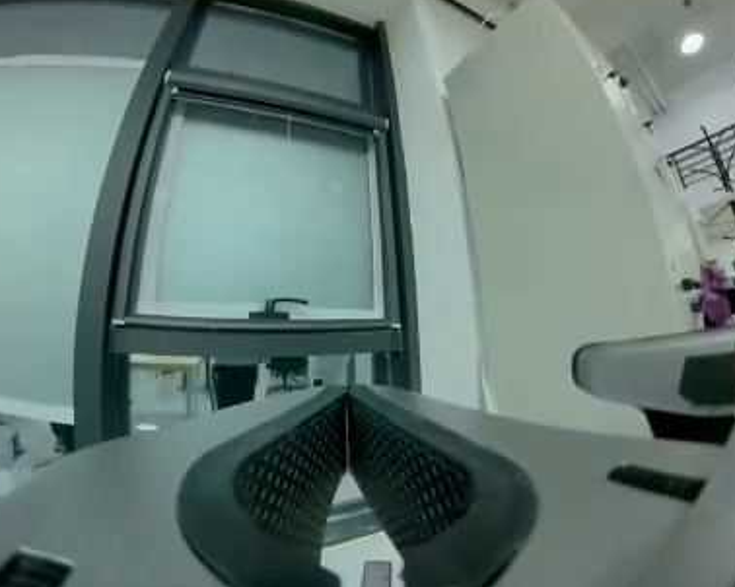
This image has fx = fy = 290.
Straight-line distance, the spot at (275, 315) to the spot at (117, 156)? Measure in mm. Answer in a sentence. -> A straight line from the spot at (275, 315) to the spot at (117, 156) would be 640mm long.
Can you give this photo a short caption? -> Robot gripper facing a frosted office window
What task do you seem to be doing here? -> You seem to be facing a frosted window with an empty gripper, perhaps about to reach for its handle.
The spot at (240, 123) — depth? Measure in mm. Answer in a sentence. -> The image puts the spot at (240, 123) at a depth of 872mm.
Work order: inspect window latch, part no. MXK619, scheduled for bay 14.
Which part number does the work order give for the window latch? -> MXK619
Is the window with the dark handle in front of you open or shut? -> It looks shut
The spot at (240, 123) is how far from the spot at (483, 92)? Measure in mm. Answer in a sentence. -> As the crow flies, the spot at (483, 92) to the spot at (240, 123) is 809mm.
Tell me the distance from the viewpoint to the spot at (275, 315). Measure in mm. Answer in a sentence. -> The camera is separated from the spot at (275, 315) by 819mm.
